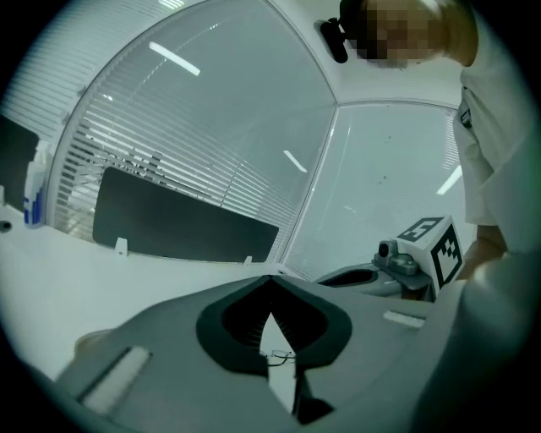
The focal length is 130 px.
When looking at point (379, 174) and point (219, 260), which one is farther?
point (379, 174)

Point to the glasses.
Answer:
(280, 356)

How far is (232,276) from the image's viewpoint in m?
0.495

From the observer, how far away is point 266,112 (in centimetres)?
53.5

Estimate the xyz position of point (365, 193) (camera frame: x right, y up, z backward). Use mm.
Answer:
(603, 138, -693)

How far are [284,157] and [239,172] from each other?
11.83 inches

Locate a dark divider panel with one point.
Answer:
[177,225]

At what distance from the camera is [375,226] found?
0.619m

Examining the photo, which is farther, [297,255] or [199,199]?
[297,255]

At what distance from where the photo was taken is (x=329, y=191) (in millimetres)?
859

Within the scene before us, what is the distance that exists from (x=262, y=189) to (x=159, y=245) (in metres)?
0.516

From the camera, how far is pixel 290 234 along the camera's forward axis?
3.031ft

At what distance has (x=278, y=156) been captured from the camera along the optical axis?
0.668 metres

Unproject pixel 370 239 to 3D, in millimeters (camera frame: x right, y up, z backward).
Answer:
(585, -145, -625)

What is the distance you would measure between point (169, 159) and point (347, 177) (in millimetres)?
987

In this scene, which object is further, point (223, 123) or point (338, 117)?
point (338, 117)

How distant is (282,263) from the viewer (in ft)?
3.026

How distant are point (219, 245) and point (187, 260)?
144mm

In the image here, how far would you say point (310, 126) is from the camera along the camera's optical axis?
77.5 cm
